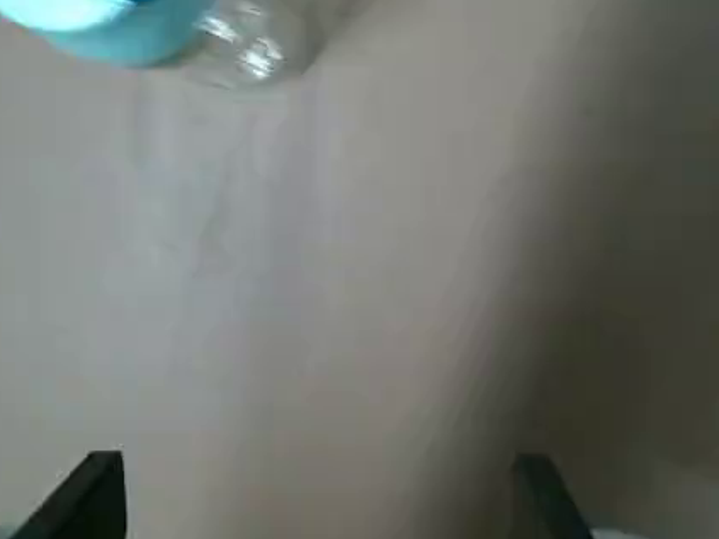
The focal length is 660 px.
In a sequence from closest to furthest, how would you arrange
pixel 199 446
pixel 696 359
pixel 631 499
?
pixel 696 359 → pixel 631 499 → pixel 199 446

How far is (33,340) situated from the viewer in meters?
0.43

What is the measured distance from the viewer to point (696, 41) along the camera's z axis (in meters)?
0.34

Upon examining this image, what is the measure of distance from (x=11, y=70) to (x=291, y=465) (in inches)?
11.80

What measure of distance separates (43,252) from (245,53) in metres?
0.18

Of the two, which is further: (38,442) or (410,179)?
(38,442)

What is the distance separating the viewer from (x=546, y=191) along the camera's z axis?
1.210 ft

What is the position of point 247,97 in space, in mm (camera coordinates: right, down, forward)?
(-64, -99, 376)

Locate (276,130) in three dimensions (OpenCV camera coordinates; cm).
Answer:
(-4.8, -8.1, 37.9)

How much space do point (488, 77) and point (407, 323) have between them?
0.15m

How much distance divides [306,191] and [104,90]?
0.13 meters

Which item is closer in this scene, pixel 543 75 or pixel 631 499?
pixel 543 75

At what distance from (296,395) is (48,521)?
31.2cm

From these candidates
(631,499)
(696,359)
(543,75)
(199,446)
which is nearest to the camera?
(543,75)

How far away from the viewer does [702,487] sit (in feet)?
1.32

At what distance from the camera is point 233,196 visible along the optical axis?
15.43 inches

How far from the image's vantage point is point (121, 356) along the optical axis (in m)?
0.43

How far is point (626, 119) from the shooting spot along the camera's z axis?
1.162 feet

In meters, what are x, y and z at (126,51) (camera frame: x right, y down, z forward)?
(-0.079, -0.074, 0.221)

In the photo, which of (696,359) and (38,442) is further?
(38,442)

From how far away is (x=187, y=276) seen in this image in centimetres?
40.8

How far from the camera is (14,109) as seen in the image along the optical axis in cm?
39.5

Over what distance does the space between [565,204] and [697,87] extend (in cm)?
9.1
